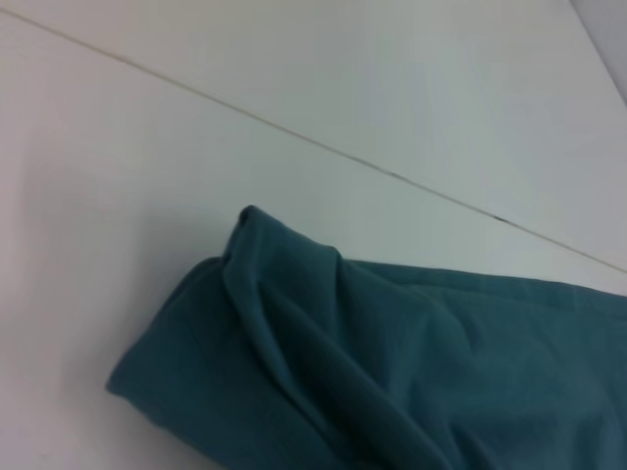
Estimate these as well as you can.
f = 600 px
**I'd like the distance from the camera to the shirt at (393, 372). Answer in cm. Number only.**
27.5

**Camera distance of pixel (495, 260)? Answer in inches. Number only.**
15.8

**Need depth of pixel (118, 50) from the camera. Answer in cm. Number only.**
27.7

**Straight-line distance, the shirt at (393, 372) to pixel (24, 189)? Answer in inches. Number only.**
6.8

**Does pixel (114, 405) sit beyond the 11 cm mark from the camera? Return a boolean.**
True

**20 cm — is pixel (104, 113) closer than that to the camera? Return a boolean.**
False

